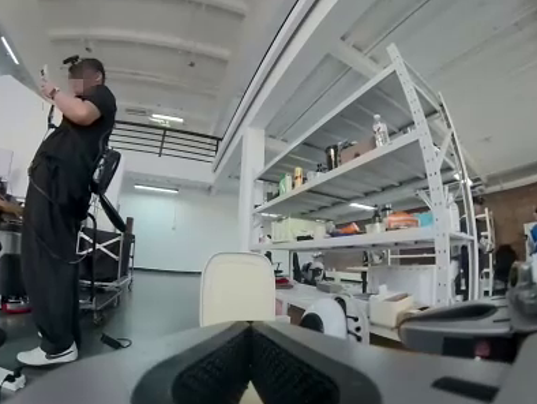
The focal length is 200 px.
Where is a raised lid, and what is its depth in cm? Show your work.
Location: (237, 288)
Endpoints: (200, 290), (274, 287)
Span in pixels = sqrt((274 - 200)**2 + (290 - 287)**2) = 74 px
True span ~ 17.8 cm
Distance = focal length * true span / span in pixels = 200 * 17.8 / 74 = 48.1 cm
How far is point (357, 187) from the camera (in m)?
1.356
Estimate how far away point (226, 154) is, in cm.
337.4
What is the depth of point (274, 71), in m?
1.834
